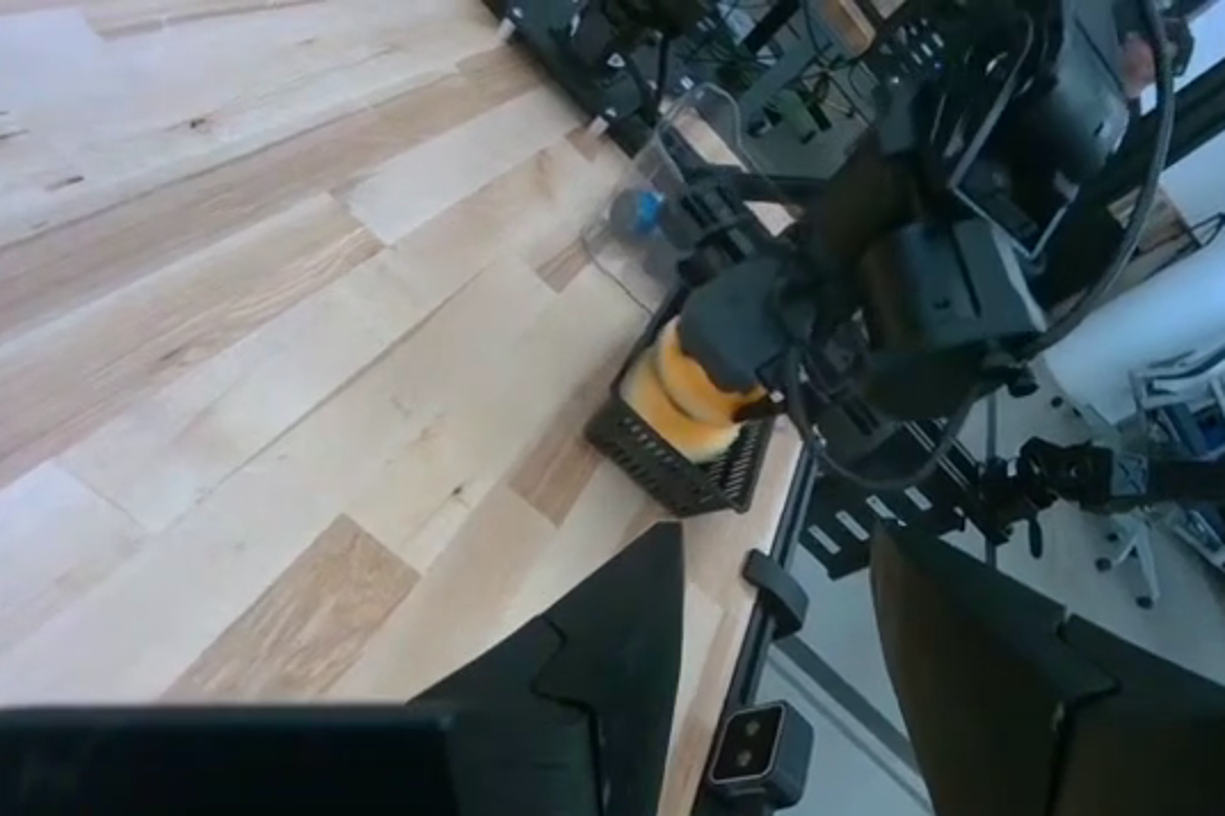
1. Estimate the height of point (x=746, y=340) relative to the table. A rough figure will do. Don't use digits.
fourteen centimetres
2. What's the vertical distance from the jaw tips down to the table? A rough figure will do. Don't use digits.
twenty-six centimetres
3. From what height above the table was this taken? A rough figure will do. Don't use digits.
thirty-three centimetres
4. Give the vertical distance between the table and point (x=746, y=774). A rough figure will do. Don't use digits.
three centimetres
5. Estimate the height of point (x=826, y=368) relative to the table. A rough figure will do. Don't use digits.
fifteen centimetres
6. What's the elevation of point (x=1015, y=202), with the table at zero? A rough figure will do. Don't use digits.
twenty-seven centimetres
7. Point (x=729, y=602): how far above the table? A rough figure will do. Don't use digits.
zero centimetres
